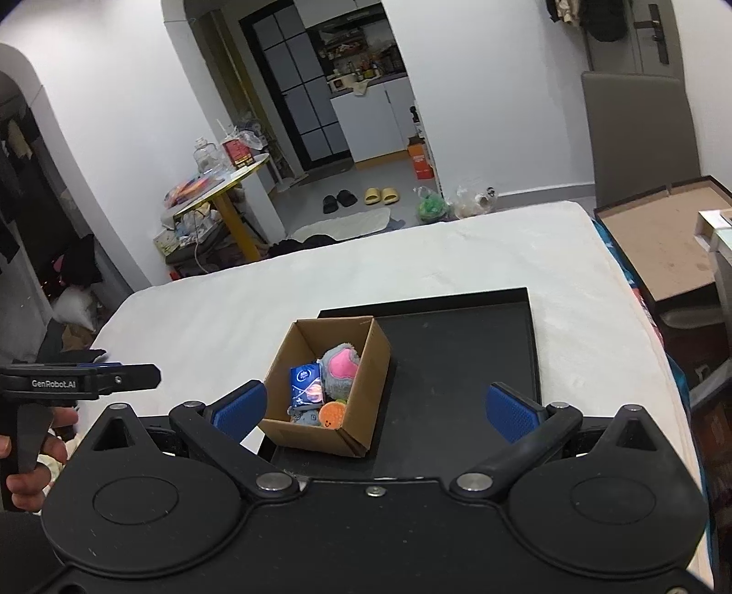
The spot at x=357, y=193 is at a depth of 225 cm.
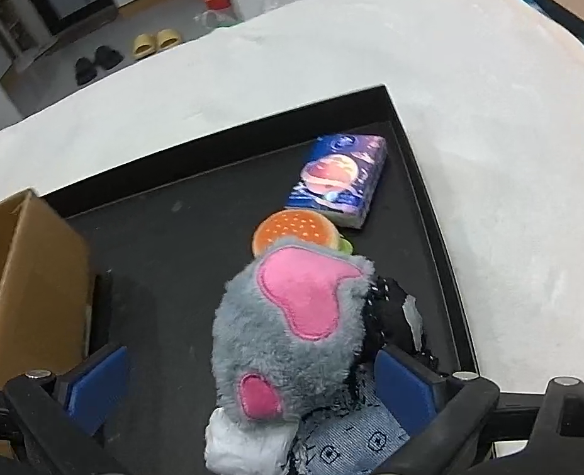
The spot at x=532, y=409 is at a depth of 9 cm.
